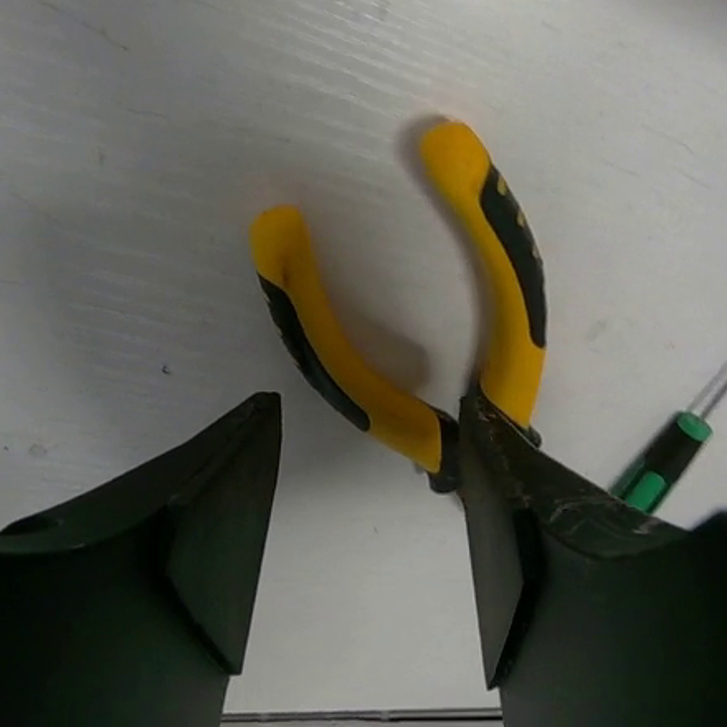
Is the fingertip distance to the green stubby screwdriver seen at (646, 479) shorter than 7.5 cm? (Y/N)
N
